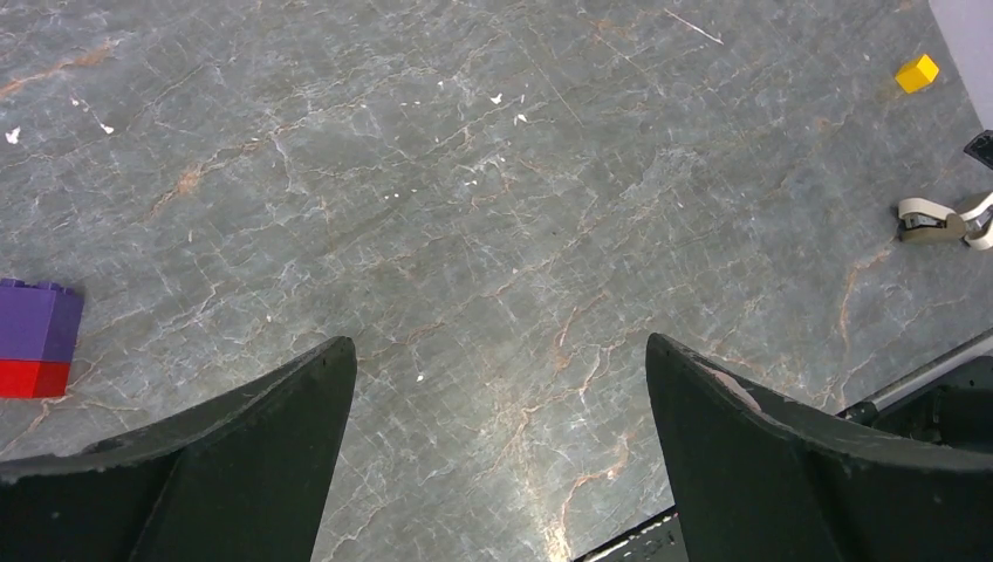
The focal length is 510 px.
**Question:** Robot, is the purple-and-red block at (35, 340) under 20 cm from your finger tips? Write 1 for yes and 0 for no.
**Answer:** 0

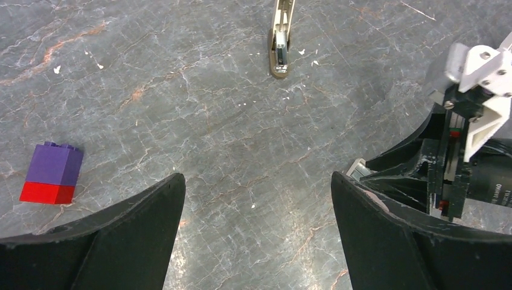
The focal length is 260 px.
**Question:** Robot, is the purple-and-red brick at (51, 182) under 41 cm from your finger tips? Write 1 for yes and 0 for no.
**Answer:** 1

